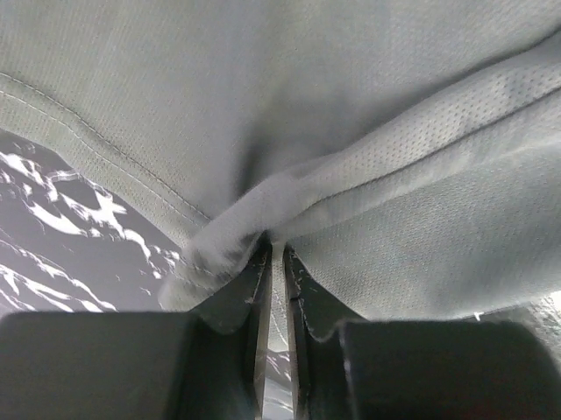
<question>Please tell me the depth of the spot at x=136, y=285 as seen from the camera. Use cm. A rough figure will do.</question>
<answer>Its depth is about 20 cm.</answer>
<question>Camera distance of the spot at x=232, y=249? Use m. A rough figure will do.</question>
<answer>Estimated at 0.14 m.</answer>
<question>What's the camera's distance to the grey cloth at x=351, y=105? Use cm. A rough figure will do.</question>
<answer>Close to 12 cm.</answer>
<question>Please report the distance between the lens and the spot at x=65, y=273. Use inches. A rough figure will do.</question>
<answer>Depth: 8 in.</answer>
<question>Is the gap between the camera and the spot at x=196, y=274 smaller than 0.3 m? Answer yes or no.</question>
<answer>yes</answer>
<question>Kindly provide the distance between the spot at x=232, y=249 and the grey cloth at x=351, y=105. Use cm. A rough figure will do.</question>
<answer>Roughly 7 cm.</answer>
